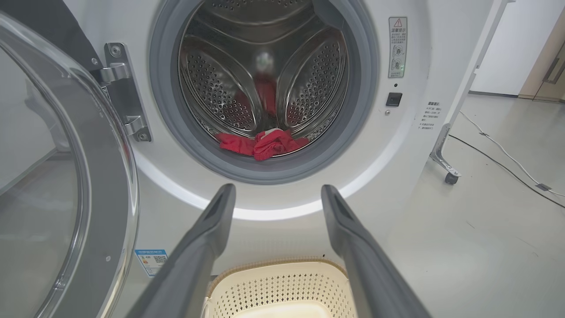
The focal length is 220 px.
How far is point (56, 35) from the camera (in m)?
0.178
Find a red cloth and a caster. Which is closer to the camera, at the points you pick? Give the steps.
Red cloth: pixel (273, 142), depth ~ 42.9 cm
Caster: pixel (450, 178), depth ~ 92.8 cm
Compare the depths: 42.9 < 92.8
Answer: red cloth
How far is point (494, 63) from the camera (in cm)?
235.2
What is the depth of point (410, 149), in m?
0.351
